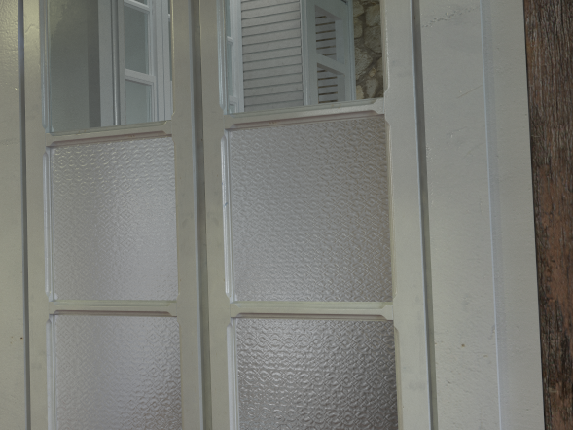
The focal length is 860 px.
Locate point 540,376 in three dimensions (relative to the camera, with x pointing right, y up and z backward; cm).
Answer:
(47, -30, -162)

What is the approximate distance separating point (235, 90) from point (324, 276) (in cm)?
45

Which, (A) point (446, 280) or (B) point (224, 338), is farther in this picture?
(B) point (224, 338)

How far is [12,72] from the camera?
2155mm

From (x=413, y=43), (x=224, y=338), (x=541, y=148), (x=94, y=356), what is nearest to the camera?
(x=541, y=148)

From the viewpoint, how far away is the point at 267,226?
186 centimetres

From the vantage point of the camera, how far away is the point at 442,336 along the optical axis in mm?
1682

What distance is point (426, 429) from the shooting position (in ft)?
5.56

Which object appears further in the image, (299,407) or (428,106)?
(299,407)

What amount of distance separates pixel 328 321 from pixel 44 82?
0.94 m

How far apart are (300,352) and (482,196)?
1.66 ft

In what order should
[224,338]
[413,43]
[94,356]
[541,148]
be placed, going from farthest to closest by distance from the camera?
[94,356] > [224,338] > [413,43] > [541,148]

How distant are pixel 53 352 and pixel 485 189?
1125 millimetres

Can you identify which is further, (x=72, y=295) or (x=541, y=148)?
(x=72, y=295)

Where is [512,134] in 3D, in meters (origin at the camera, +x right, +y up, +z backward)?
(0.43, 0.15, -1.64)

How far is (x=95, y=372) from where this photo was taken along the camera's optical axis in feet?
6.73

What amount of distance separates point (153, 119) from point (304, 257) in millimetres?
496

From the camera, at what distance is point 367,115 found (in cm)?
176

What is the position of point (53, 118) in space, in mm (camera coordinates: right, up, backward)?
(-577, 240, -2113)

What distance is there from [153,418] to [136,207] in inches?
19.1

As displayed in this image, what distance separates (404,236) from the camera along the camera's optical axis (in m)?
1.71

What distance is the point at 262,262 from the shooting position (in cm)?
186

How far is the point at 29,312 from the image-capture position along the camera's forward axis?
2124 mm
